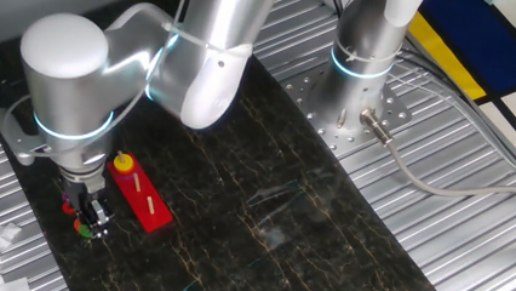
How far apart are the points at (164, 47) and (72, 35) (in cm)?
12.3
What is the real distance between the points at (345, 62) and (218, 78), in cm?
49.5
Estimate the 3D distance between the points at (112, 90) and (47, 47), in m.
0.107
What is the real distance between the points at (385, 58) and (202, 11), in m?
0.527
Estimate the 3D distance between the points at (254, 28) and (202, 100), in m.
0.102
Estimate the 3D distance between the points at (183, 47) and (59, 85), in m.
0.149
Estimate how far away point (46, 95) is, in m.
0.642
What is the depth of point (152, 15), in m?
0.693
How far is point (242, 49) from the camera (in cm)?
65.8
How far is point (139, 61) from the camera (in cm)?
66.5
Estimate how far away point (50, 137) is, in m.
0.717
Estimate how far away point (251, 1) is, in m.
0.620
